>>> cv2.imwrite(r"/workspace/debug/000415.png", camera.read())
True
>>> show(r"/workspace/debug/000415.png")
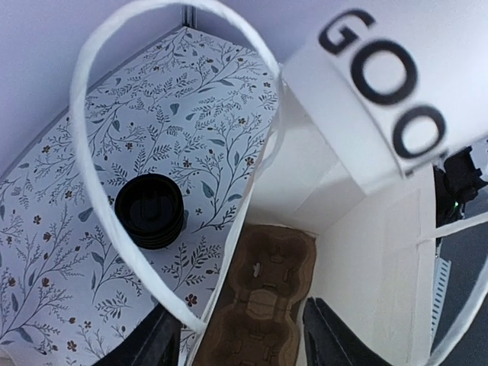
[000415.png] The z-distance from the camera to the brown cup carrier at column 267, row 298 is 288 mm.
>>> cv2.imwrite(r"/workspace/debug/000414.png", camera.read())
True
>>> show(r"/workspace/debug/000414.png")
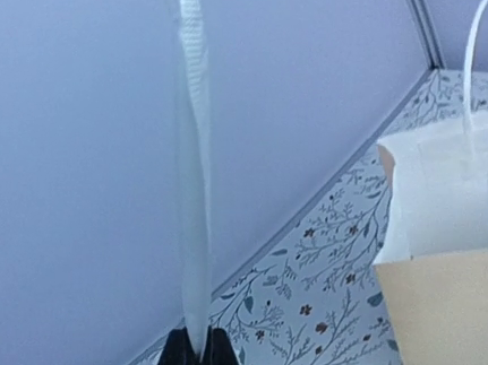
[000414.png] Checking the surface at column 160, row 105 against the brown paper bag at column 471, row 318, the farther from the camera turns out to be the surface at column 160, row 105.
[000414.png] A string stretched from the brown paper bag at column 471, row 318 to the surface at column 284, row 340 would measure 317 mm.
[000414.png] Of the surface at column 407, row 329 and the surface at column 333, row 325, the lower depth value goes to the surface at column 407, row 329.
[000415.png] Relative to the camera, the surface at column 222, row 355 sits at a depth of 265 mm.
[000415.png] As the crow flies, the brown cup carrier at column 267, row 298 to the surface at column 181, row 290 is 122 mm.
